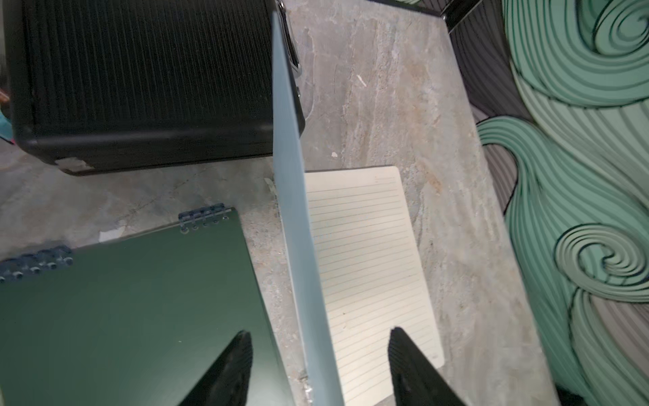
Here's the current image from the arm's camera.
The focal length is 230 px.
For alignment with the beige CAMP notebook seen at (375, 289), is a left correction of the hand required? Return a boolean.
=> false
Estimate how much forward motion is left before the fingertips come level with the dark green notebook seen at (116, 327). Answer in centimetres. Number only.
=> 6.7
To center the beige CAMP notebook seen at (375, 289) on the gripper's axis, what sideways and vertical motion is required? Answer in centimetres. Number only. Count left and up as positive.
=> (-7.0, -13.0)
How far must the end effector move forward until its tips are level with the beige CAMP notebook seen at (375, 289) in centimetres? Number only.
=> 15.1
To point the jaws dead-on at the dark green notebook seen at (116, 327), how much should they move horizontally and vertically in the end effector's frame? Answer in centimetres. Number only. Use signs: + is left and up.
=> (17.4, -8.5)
